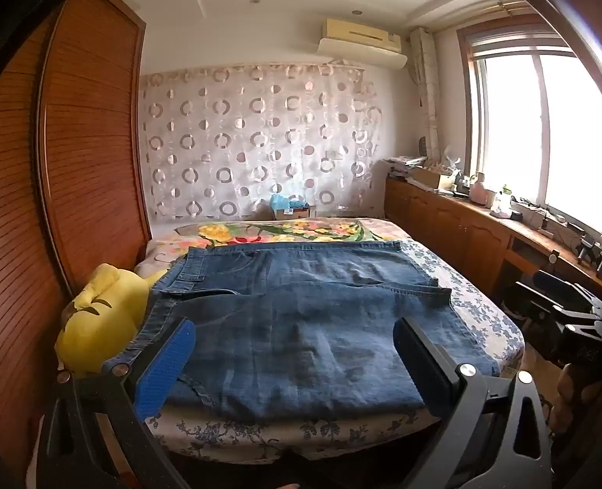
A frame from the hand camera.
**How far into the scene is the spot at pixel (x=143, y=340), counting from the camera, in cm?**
26.5 centimeters.

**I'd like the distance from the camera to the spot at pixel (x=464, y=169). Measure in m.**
1.697 meters.

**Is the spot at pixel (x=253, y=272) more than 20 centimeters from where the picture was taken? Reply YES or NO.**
YES.

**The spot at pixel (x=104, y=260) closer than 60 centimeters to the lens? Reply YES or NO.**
NO.

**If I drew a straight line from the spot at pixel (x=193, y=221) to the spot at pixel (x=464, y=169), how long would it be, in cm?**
259.1 centimeters.

